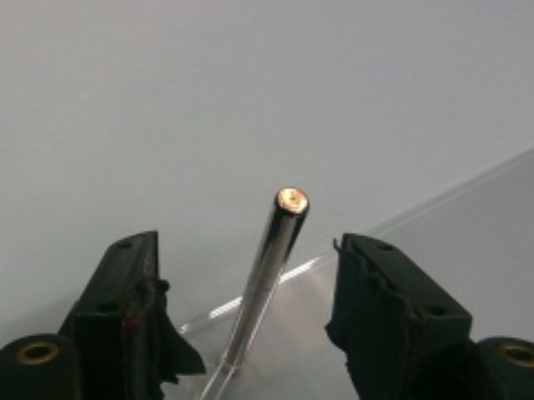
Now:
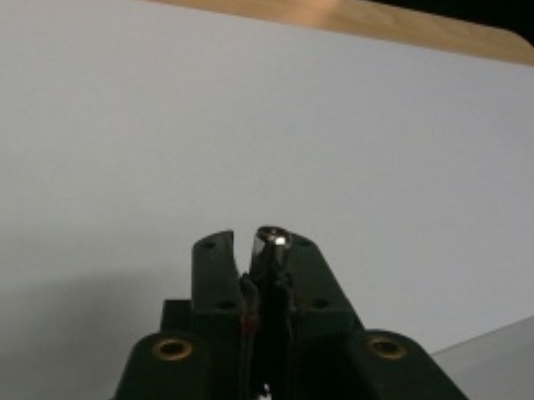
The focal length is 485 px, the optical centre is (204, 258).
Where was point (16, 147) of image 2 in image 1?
[13, 112]
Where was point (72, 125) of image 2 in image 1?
[55, 83]
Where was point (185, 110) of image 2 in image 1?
[151, 45]
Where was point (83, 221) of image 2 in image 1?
[78, 153]
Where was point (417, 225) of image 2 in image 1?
[392, 87]
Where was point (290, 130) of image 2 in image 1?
[253, 35]
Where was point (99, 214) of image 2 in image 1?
[90, 145]
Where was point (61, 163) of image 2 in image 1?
[51, 115]
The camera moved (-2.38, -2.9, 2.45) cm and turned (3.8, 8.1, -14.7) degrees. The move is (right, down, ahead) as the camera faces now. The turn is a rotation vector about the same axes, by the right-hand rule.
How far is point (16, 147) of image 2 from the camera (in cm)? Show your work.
Same point in image 1: (13, 112)
Lens distortion: small
With the camera's turn undone = (13, 112) rotated by (-3.8, -8.1, 14.7) degrees = (-23, 84)
Parallax in y = 84 - 147 = -63 px
Pixels from centre = 84 - 258 = -174 px
Depth = (focal length * move down - pixels from centre * move ahead) / parallax = (485 * (-2.9) - (-174) * 2.45) / (-63) = (-1406.5 - (-426.3)) / (-63) = -980.2 / (-63) = 15.6 cm
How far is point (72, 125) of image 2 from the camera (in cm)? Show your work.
Same point in image 1: (55, 83)
Lens distortion: small
With the camera's turn undone = (55, 83) rotated by (-3.8, -8.1, 14.7) degrees = (29, 70)
Parallax in y = 70 - 125 = -55 px
Pixels from centre = 70 - 258 = -188 px
Depth = (focal length * move down - pixels from centre * move ahead) / parallax = (485 * (-2.9) - (-188) * 2.45) / (-55) = (-1406.5 - (-460.6)) / (-55) = -945.9 / (-55) = 17.2 cm
